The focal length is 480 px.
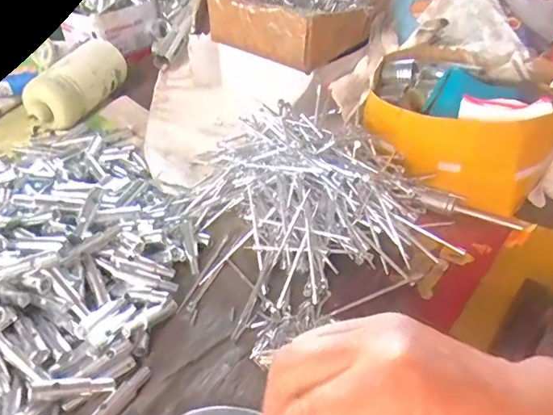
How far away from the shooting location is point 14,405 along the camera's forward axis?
311mm

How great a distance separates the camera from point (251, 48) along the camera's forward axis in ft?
1.713

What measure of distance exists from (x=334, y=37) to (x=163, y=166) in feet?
0.729

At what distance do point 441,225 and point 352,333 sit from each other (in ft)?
0.782

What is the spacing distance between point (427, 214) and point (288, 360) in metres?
0.267

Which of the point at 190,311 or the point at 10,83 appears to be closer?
the point at 190,311

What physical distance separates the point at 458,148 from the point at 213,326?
24.9 centimetres

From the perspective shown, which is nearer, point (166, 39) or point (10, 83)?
point (10, 83)

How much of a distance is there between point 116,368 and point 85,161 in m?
0.246

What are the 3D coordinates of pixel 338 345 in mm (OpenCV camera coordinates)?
(27, 61, 215)

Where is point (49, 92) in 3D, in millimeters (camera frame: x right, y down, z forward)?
(-266, -135, 571)

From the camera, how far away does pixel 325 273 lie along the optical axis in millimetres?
383

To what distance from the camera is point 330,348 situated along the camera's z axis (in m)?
0.214

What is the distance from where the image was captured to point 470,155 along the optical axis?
407 mm

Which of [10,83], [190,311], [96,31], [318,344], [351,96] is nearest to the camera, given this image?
[318,344]

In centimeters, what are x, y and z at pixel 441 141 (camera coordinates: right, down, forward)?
(14.2, -5.6, 41.2)

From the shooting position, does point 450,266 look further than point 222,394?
Yes

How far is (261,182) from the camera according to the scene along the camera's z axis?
0.427m

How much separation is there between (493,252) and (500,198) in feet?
0.173

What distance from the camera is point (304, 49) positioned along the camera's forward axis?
0.479 m

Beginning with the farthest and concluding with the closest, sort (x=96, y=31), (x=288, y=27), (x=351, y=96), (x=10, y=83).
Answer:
(x=96, y=31)
(x=10, y=83)
(x=351, y=96)
(x=288, y=27)

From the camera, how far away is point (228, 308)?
38.0cm

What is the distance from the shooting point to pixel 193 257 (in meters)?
0.415
